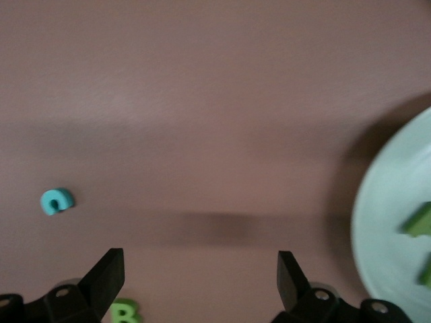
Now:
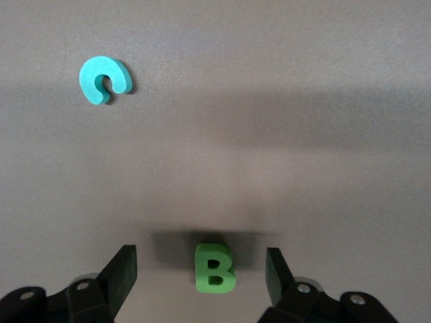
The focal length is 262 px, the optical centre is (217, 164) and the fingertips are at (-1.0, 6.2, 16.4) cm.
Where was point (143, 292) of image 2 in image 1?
out of view
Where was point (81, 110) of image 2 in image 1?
[42, 217]
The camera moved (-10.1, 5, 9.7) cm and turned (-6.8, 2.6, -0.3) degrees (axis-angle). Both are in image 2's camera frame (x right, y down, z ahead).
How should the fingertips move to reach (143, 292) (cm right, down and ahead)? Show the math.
In image 1: out of view, so can't triangulate
Depth by eye ≈ 17.4 cm
Right of the camera = (x − centre x) × depth ÷ focal length = (143 − 217) × 17.4 ÷ 262 = -4.9 cm
Down from the camera = (y − centre y) × depth ÷ focal length = (292 − 164) × 17.4 ÷ 262 = 8.5 cm
From the fingertips = (right, down, depth) − fingertips = (-4.9, 8.5, 17.4) − (-1.0, 6.2, 16.4) = (-3.9, 2.3, 1.0) cm
Would the fingertips close on that exact spot? no
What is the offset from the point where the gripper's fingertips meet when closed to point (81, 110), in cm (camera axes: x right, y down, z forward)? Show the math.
In image 1: (42, 217)
Lens distortion: small
Without the rotation = (42, 217) rotated by (6.8, -2.6, 0.3) degrees = (27, 185)
Shift in y = 185 − 110 = 75 px
Pixels from centre = 185 − 164 = 21 px
Depth = (focal length × move down − pixels from centre × move ahead) ÷ shift = (262 × 5 − 21 × 9.7) ÷ 75 = (1310 − 203.7) ÷ 75 = 1106.3 ÷ 75 = 14.8 cm
Right of the camera = (x − centre x) × depth ÷ focal length = (81 − 217) × 14.8 ÷ 262 = -7.7 cm
Down from the camera = (y − centre y) × depth ÷ focal length = (110 − 164) × 14.8 ÷ 262 = -3.1 cm
From the fingertips = (right, down, depth) − fingertips = (-7.7, -3.1, 14.8) − (-1.0, 6.2, 16.4) = (-6.7, -9.3, -1.6) cm
Would the fingertips close on that exact spot? no
